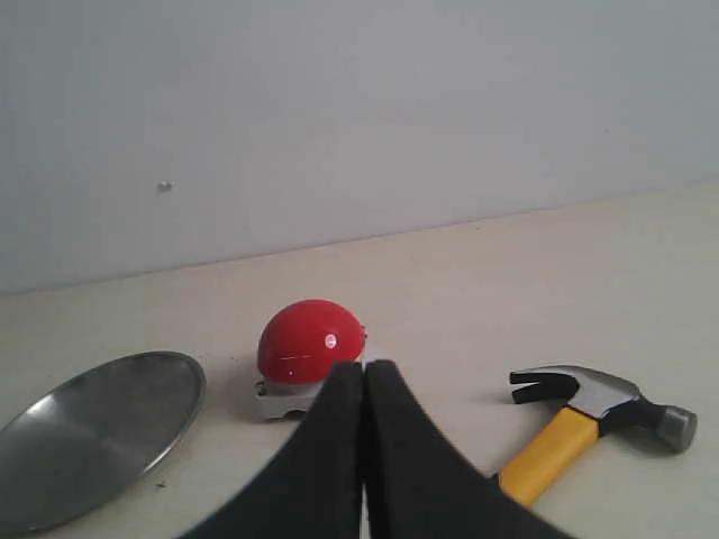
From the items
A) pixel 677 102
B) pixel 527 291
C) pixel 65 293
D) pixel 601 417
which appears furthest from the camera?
pixel 65 293

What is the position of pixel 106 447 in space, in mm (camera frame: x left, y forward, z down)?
(217, 482, 171)

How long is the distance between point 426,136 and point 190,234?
35.9 cm

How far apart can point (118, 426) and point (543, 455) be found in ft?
1.212

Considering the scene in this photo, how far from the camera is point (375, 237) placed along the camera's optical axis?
729mm

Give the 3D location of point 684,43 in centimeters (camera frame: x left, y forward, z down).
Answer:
(-32.4, 55.4, -20.4)

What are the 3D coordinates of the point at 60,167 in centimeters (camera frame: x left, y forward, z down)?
(40.4, 75.8, -11.0)

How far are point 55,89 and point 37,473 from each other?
463 mm

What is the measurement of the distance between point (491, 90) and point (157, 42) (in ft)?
1.264

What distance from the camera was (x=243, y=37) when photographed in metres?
0.626

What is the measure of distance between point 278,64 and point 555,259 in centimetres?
37.3

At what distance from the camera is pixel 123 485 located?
16.62 inches

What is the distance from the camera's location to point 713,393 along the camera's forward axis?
37.0 cm

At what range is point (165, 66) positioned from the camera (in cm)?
66.0

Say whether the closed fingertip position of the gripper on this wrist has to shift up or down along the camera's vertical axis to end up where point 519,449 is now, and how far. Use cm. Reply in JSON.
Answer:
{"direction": "down", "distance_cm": 10.0}

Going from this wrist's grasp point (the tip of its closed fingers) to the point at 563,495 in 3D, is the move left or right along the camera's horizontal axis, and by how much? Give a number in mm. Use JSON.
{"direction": "right", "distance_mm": 120}

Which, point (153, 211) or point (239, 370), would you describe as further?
point (153, 211)

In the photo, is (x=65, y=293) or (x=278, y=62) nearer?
(x=278, y=62)

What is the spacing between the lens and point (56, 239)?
2.701 ft

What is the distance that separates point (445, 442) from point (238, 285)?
0.647 m

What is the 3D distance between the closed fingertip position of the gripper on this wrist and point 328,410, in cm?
2.8

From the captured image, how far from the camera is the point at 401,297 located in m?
0.582

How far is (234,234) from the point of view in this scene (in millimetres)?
766

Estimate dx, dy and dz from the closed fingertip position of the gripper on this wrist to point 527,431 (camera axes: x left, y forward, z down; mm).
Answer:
(-114, 261, 92)

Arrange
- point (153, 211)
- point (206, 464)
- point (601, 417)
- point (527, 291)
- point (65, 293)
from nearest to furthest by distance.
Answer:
point (601, 417)
point (206, 464)
point (527, 291)
point (153, 211)
point (65, 293)

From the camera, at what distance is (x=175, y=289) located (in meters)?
0.755

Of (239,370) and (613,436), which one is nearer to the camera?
(613,436)
